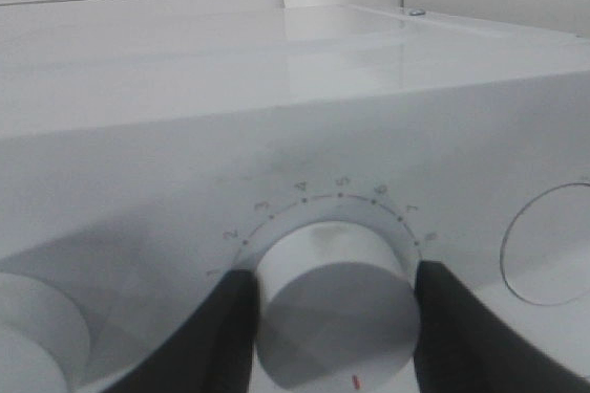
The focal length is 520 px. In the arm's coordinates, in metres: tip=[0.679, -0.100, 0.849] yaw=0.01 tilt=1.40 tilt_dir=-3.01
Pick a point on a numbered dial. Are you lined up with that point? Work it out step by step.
Numbered dial: pixel (334, 330)
Where the gripper would land, going straight down: (324, 306)
Error right in the picture ≈ 0.011 m
Error up in the picture ≈ 0.003 m
Picture right, in the arm's axes = (cos(yaw), sin(yaw)) = (cos(0.01), sin(0.01)) = (1.000, 0.010)
Picture up, in the arm's axes = (-sin(yaw), cos(yaw)) = (-0.010, 1.000)
Move = error right × picture right + error up × picture up = 0.011 × (1.000, 0.010) + 0.003 × (-0.010, 1.000) = (0.011, 0.003) m
New position = tip + move = (0.679, -0.100) + (0.011, 0.003) = (0.690, -0.097) m
Length of the move = √(0.011² + 0.003²) = 0.011 m
Lined up (within 0.02 m)? 0.011 < 0.02, so yes
